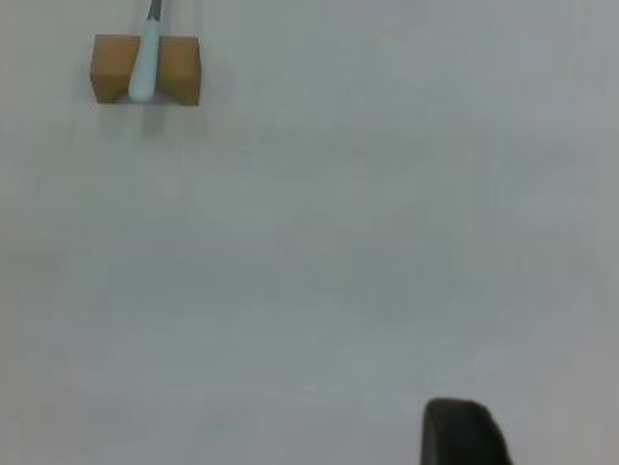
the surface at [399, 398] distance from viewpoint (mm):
487
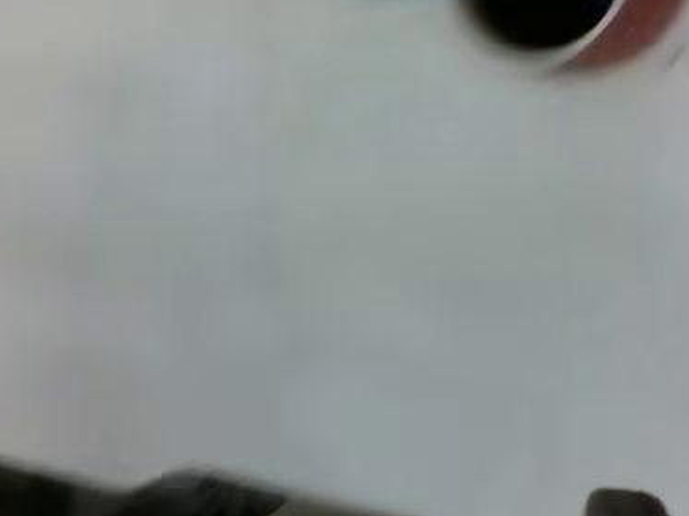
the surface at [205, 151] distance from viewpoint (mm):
621
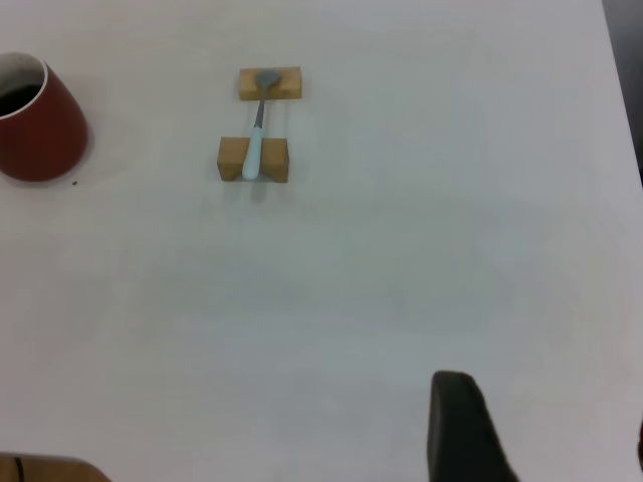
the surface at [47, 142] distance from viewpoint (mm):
548
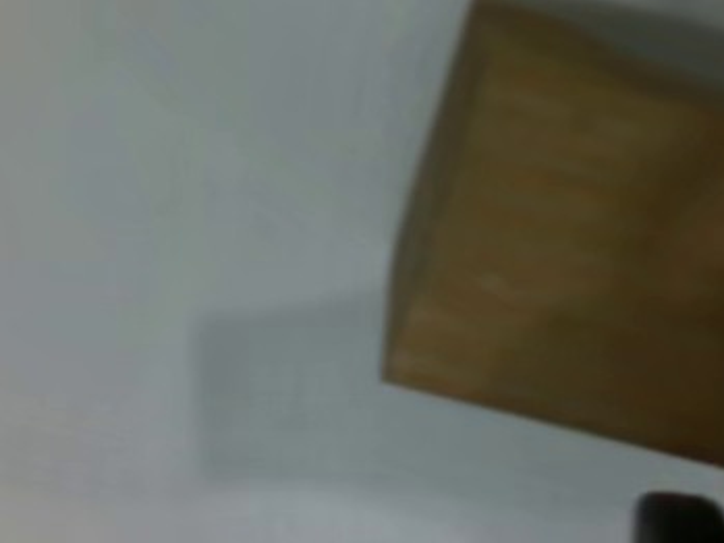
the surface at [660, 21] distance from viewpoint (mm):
140
